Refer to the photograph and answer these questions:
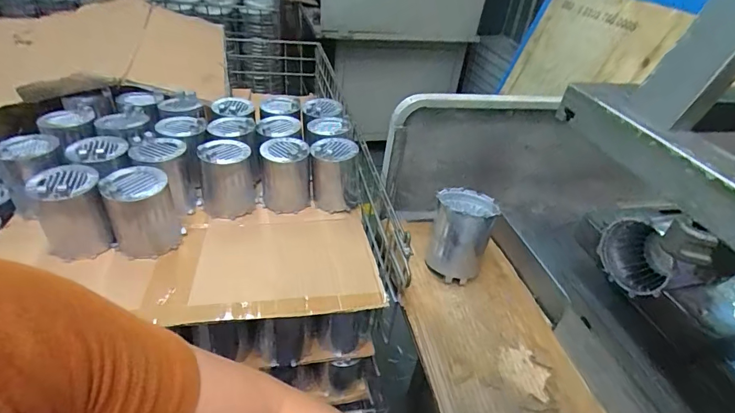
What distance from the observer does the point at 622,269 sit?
0.534 metres

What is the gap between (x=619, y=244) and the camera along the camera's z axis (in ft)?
1.767

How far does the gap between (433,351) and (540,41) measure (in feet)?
5.228

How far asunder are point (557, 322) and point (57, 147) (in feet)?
2.650

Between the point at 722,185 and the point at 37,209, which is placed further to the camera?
the point at 37,209

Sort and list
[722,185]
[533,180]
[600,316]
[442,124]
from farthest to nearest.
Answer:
[533,180] → [442,124] → [600,316] → [722,185]

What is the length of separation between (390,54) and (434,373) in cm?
185.2

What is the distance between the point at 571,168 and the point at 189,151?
2.409 feet

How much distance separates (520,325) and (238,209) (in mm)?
517

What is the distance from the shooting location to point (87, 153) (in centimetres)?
63.8

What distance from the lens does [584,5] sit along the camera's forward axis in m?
1.529

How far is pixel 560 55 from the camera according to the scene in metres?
1.626

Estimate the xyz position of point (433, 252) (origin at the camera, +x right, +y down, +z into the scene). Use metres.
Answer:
(0.103, 0.072, 0.643)

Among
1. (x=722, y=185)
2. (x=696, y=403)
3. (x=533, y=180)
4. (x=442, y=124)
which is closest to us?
(x=722, y=185)

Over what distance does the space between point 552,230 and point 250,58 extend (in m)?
1.160

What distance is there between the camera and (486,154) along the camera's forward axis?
2.549 feet

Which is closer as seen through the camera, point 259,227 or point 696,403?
point 696,403

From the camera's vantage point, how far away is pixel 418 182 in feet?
2.591

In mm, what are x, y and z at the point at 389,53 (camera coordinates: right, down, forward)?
(110, -773, 2085)

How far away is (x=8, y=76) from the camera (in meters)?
0.958

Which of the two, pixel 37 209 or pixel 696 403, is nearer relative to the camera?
pixel 696 403

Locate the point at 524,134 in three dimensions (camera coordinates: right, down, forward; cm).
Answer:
(29.0, -13.2, 76.1)

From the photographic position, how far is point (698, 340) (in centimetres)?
44.8
